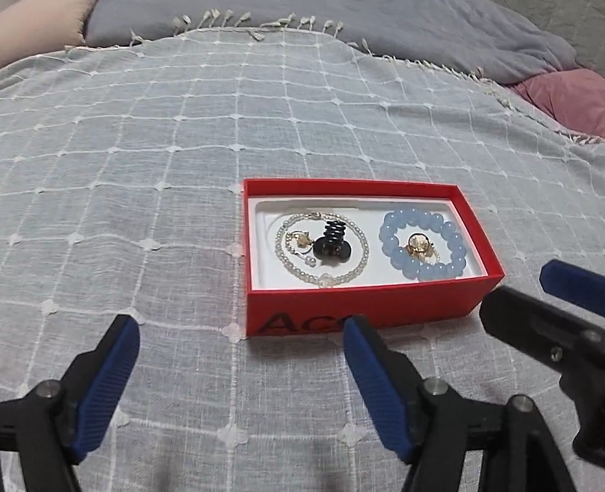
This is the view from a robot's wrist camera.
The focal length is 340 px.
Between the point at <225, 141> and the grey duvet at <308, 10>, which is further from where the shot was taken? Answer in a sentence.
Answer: Of the grey duvet at <308, 10> and the point at <225, 141>, the camera is farther from the grey duvet at <308, 10>.
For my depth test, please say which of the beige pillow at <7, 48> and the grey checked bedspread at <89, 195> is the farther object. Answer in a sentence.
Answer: Between the beige pillow at <7, 48> and the grey checked bedspread at <89, 195>, the more distant from the lens is the beige pillow.
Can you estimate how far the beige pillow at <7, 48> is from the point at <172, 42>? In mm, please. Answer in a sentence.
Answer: The distance of the point at <172, 42> from the beige pillow at <7, 48> is about 417 millimeters.
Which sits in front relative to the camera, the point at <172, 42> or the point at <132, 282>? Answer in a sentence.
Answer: Of the point at <172, 42> and the point at <132, 282>, the shallower in depth is the point at <132, 282>.
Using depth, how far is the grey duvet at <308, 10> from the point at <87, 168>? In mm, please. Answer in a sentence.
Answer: The point at <87, 168> lies at a distance from the grey duvet at <308, 10> of about 680 millimeters.
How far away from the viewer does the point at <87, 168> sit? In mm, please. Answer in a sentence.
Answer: The camera is separated from the point at <87, 168> by 301 millimeters.
